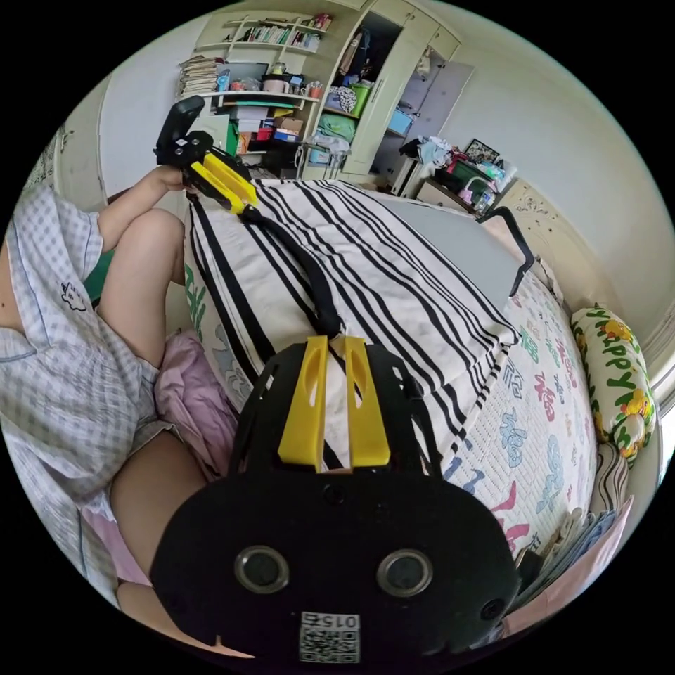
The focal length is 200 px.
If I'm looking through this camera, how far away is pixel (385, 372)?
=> about 0.092 metres
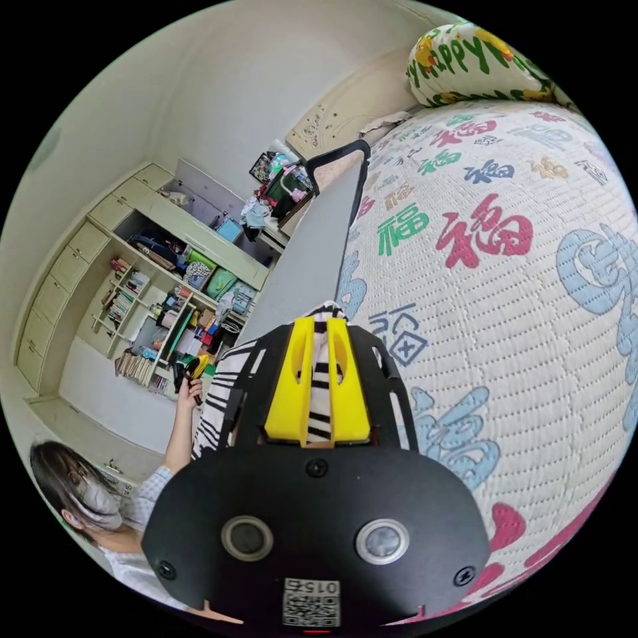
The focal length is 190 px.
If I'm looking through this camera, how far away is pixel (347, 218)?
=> about 0.445 metres
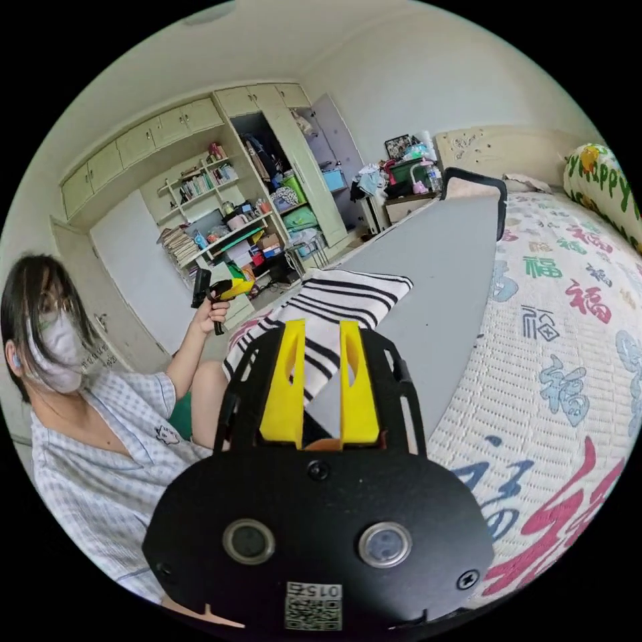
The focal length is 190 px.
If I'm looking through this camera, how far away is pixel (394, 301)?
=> about 0.310 metres
